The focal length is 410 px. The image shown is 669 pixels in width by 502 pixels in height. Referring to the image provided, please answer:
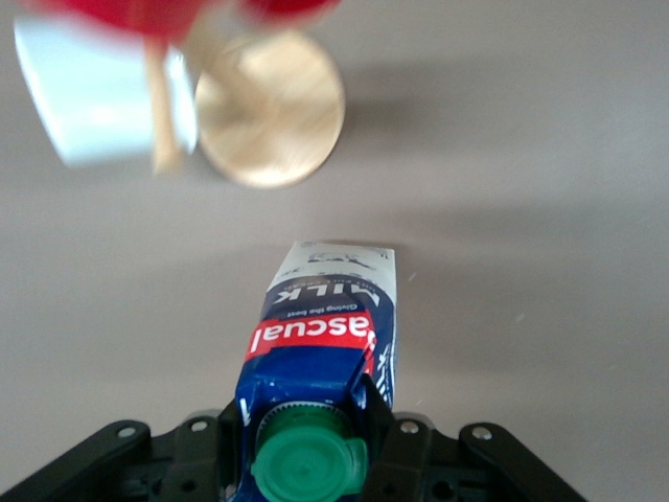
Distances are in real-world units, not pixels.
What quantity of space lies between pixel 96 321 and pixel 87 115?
0.256 meters

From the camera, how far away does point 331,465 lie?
0.122 meters

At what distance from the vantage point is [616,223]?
34.5cm

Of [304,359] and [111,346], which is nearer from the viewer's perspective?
[304,359]

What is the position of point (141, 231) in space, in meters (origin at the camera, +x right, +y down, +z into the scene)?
(-0.180, -0.022, 0.371)

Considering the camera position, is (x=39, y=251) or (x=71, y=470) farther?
(x=39, y=251)

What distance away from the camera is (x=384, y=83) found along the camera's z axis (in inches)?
13.35

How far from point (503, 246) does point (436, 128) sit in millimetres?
118

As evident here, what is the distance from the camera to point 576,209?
1.133 feet

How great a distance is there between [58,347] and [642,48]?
583 millimetres

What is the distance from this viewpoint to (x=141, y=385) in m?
0.394

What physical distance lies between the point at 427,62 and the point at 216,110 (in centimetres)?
18.0

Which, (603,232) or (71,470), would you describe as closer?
(71,470)

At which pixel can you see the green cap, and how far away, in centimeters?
[310, 465], 12.2 centimeters

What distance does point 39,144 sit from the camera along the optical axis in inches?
14.35

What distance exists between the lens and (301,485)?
12.3 centimetres

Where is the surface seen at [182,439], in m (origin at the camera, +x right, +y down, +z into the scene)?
(-0.042, 0.050, 0.110)

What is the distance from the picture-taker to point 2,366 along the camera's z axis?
1.310 feet
